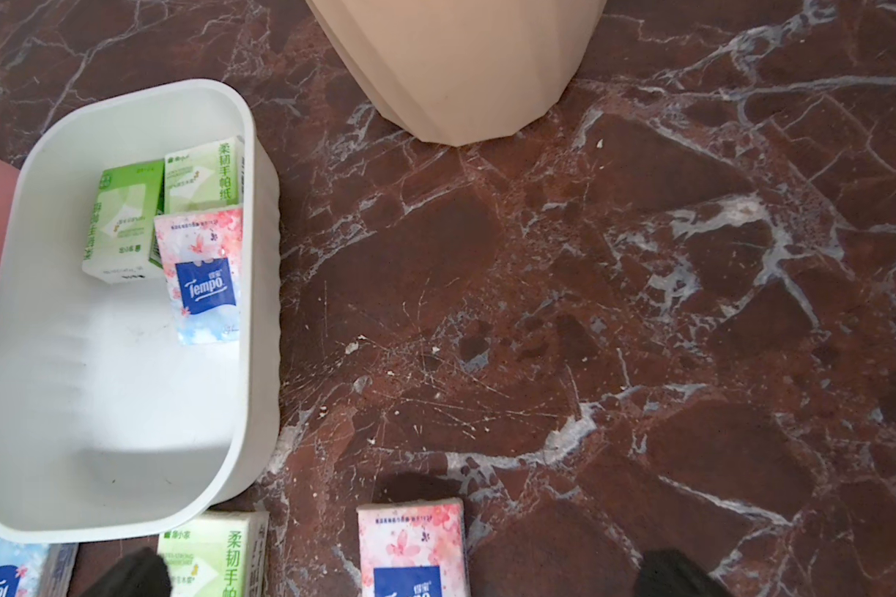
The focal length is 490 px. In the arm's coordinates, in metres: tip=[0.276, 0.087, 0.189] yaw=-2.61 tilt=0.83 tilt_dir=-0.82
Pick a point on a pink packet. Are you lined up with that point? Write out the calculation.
Pink packet: pixel (418, 595)
Where the gripper would land, going straight down: (480, 508)
Error right in the image ≈ -0.028 m
Error up in the image ≈ -0.034 m
Image right, in the arm's axes = (cos(yaw), sin(yaw)) = (cos(-2.61), sin(-2.61)) = (-0.862, -0.507)
Image up, in the arm's axes = (-sin(yaw), cos(yaw)) = (0.507, -0.862)
Move = error right × image right + error up × image up = -0.028 × (-0.862, -0.507) + (-0.034) × (0.507, -0.862) = (0.007, 0.044) m
New position = tip + move = (0.276, 0.087) + (0.007, 0.044) = (0.283, 0.131) m
Length of the move = √(0.007² + 0.044²) = 0.045 m
Lined up (within 0.02 m)? 0.045 ≥ 0.02, so no
